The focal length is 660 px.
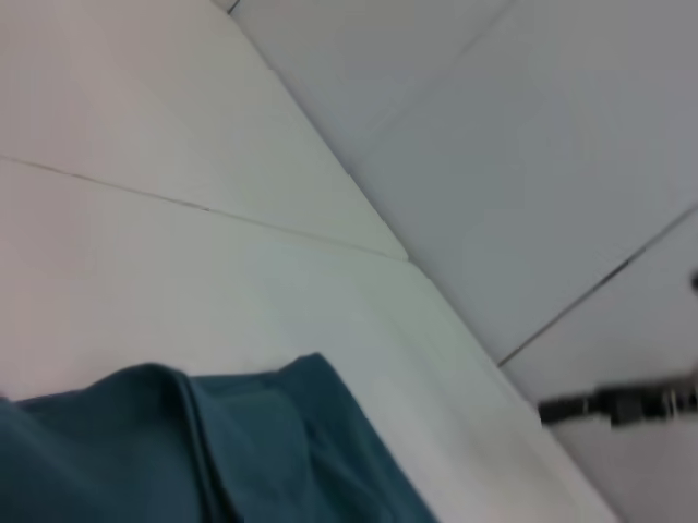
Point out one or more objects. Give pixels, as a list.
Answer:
- shirt (219, 459)

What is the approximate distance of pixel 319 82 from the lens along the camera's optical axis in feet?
3.484

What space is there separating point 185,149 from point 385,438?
12.86 inches

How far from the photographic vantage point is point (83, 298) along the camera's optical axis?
1.248 ft

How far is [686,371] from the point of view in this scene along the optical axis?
0.797 m

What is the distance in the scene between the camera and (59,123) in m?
0.496

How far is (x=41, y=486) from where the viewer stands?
267 millimetres

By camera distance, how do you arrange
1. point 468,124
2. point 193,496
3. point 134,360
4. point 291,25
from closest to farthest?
1. point 193,496
2. point 134,360
3. point 468,124
4. point 291,25

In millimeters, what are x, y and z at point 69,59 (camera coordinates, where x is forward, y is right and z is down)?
(585, -237, -181)

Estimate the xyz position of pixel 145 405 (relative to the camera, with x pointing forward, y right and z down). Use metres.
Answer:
(0.334, -0.098, 0.070)

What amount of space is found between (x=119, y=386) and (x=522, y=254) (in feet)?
2.202

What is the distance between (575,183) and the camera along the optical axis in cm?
86.3

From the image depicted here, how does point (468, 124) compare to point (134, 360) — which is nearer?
point (134, 360)

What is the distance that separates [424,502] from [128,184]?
1.062 feet

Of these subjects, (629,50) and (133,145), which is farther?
(629,50)

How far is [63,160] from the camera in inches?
18.32

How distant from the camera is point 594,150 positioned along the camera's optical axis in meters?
0.851

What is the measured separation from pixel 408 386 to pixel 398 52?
1.846ft
